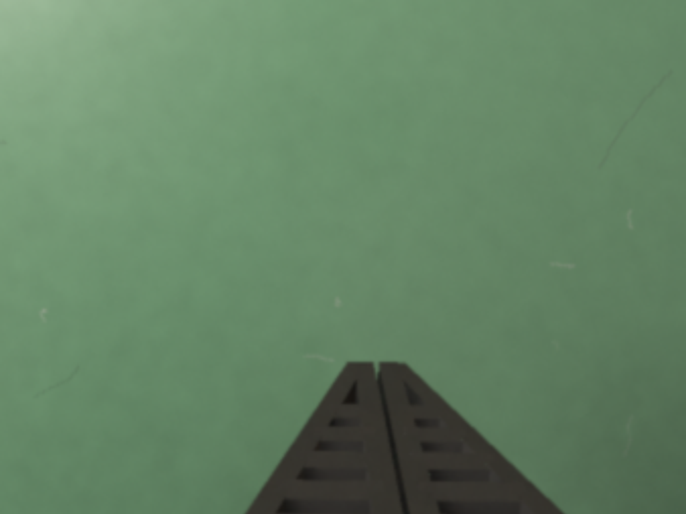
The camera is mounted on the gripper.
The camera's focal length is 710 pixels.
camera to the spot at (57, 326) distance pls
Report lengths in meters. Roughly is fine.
0.23 meters
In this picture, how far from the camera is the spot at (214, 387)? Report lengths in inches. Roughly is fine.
9 inches
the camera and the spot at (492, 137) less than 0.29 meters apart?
Yes
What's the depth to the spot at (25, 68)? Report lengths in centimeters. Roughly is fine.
20 centimeters
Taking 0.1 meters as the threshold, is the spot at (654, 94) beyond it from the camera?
Yes
